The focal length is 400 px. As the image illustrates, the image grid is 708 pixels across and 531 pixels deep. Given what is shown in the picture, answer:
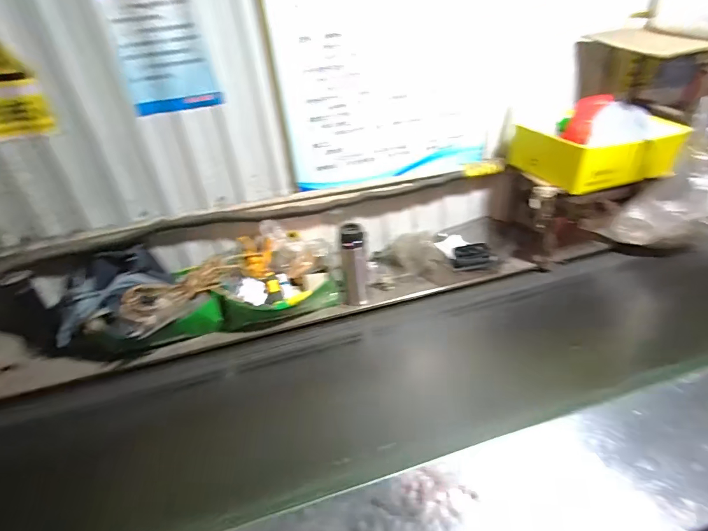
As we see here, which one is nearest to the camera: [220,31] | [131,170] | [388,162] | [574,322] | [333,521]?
[333,521]

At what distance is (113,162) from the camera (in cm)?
100.5

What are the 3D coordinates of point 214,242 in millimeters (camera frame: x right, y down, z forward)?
(-412, -69, 1193)

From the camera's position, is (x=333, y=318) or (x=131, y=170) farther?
(x=333, y=318)

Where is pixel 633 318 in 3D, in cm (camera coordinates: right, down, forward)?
(96.6, 18.4, 139.0)

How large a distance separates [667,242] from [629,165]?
0.344 m

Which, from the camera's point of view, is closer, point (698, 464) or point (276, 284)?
point (698, 464)

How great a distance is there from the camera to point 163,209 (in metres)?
1.100

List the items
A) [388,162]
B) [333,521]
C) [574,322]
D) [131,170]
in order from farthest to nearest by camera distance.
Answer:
[574,322], [388,162], [131,170], [333,521]

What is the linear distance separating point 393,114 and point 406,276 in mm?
464

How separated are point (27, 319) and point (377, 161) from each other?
1262 mm

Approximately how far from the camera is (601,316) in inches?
57.93

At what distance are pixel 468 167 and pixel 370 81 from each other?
15.61 inches

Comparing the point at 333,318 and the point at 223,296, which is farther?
the point at 333,318

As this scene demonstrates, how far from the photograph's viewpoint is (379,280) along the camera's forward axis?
4.029ft

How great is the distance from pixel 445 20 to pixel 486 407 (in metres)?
1.507

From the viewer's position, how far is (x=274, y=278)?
1149mm

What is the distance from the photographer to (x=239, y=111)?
999mm

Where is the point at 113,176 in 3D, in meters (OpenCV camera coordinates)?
(-0.614, -0.228, 1.026)

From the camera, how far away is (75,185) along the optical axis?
1.029 meters

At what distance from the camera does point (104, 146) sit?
0.980 metres

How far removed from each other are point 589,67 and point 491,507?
1.142 meters

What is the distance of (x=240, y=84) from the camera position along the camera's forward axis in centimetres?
96.4
